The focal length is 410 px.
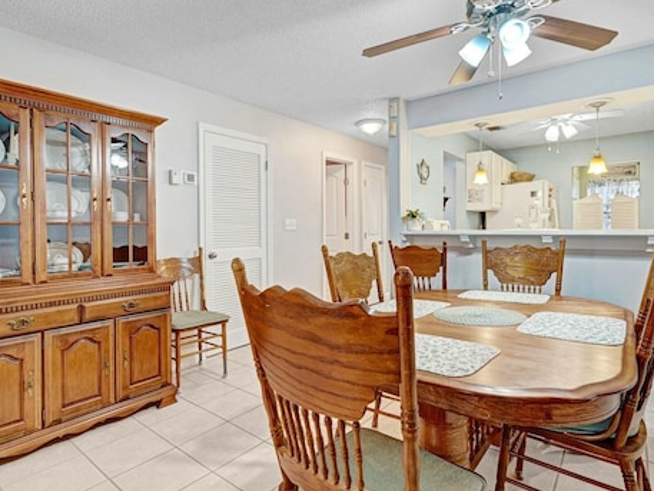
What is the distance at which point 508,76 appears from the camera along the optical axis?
3364mm

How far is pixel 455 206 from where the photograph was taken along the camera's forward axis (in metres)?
6.24

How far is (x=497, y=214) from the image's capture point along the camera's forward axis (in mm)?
6006

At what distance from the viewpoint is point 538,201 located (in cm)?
543

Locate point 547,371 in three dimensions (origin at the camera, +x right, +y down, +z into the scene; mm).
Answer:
(587, 336, 1052)

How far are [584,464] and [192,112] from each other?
3652 mm

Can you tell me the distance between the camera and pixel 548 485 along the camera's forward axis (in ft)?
5.56

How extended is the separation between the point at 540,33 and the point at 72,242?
2760 mm

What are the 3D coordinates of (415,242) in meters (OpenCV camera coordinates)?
(0.85, -0.02, 3.90)

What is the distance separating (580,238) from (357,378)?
304 cm

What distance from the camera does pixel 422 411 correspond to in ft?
4.16

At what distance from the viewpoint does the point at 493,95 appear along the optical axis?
11.4 ft

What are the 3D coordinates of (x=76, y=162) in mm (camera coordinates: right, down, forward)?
(-1450, -475, 2463)

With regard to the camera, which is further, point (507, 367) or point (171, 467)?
point (171, 467)

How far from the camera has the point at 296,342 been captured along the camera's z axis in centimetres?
82

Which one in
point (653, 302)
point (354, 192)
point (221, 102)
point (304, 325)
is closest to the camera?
point (304, 325)

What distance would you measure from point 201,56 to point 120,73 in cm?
64

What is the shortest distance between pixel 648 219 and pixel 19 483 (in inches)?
280

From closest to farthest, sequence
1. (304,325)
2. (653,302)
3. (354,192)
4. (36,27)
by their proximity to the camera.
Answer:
(304,325), (653,302), (36,27), (354,192)

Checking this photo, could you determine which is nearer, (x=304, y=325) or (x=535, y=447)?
(x=304, y=325)

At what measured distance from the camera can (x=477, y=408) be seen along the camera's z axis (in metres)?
0.95

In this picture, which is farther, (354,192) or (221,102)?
(354,192)

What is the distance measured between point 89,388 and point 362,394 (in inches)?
84.8
